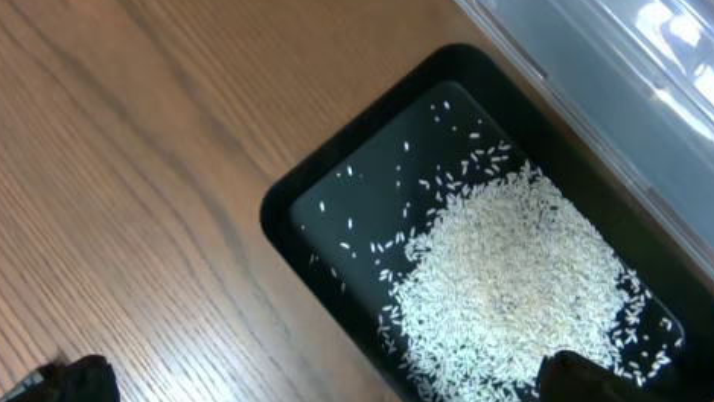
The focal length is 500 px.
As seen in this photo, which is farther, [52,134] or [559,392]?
[52,134]

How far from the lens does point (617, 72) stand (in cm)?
31.1

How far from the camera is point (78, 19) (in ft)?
1.195

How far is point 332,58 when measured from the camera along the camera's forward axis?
1.206ft

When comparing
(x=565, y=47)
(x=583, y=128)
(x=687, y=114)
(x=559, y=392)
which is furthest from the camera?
(x=583, y=128)

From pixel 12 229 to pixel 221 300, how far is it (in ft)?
0.529

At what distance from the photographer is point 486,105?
0.360 metres

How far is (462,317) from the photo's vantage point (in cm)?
34.1

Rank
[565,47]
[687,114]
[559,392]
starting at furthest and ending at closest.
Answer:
[565,47] > [687,114] > [559,392]

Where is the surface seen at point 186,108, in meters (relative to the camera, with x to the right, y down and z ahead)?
(-0.126, -0.068, 0.356)

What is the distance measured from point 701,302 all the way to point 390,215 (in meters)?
0.209

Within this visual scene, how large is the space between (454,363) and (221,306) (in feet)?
0.535

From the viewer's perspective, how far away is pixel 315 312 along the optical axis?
0.339 metres

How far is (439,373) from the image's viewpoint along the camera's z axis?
0.335 meters

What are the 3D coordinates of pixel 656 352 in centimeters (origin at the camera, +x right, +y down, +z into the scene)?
(20.2, 10.2, 34.4)

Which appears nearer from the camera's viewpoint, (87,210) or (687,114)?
(687,114)

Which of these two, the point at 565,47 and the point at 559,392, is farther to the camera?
the point at 565,47

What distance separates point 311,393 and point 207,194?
0.155m

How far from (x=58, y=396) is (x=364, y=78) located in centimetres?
32.1

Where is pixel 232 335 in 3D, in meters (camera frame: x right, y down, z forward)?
(-0.086, 0.093, 0.334)

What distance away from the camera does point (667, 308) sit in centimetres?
34.9

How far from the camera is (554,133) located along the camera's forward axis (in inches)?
13.64

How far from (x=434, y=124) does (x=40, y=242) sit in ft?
0.968
